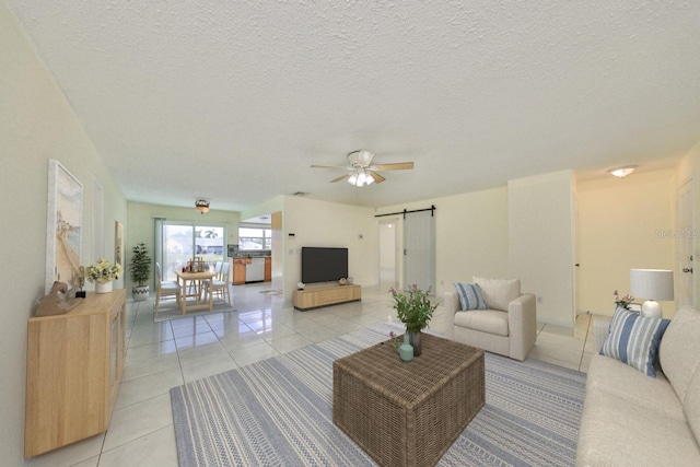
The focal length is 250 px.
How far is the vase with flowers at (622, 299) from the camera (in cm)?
233.9
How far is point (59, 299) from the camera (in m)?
1.547
